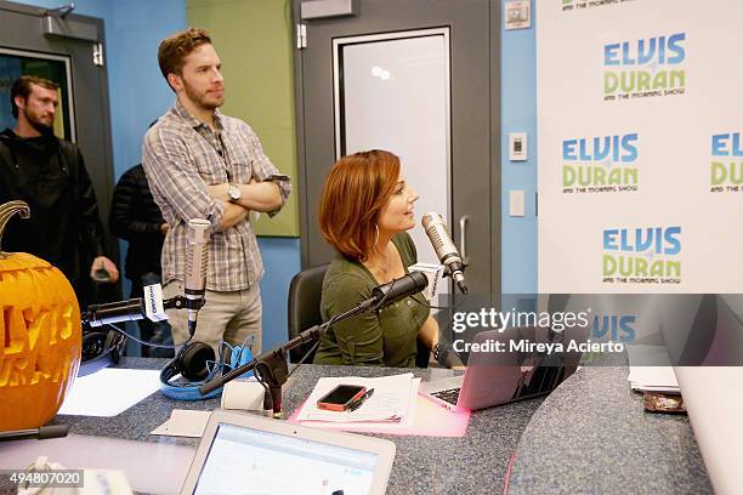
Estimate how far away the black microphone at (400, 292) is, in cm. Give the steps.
Opposite edges: (372, 300), (428, 278)
Real size parallel to the image plane ~ 10.4 cm
Size in pixels = sqrt((428 - 372)**2 + (300 - 278)**2) = 60 px
Focal length ~ 680 px
Distance from the camera = focal length * real size / size in pixels = 680 * 10.4 / 60 = 117.9 cm
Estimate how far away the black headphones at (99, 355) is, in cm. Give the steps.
Opposite edges: (96, 330), (96, 372)
Real size parallel to the image plane ~ 11.1 cm
Size in pixels = 372 - 330 = 42 px
Distance from the camera = focal length * real size / size in pixels = 680 * 11.1 / 42 = 179.7 cm
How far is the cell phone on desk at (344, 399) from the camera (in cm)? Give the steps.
Opposite edges: (317, 407), (366, 388)
Real size parallel to the image plane ~ 11.2 cm
Size in pixels = sqrt((366 - 317)**2 + (407 - 388)**2) = 53 px
Distance from the camera = focal length * real size / size in pixels = 680 * 11.2 / 53 = 143.7 cm
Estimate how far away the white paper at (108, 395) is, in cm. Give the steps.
Opposite edges: (69, 391), (157, 391)
Real size parallel to the image plane ~ 20.9 cm
Size in pixels = 157 - 69 = 88 px
Distance from the camera = focal length * real size / size in pixels = 680 * 20.9 / 88 = 161.5 cm
